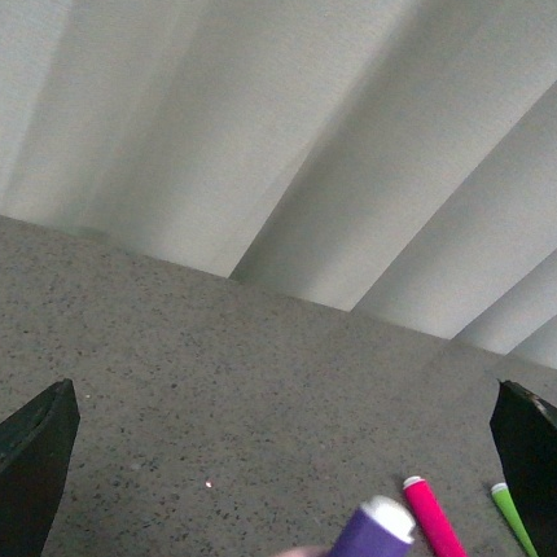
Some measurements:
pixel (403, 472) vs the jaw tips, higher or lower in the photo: lower
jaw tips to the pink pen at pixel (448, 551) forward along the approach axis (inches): 4
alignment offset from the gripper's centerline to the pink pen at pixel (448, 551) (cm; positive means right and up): [12, -22]
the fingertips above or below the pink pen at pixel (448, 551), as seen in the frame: above
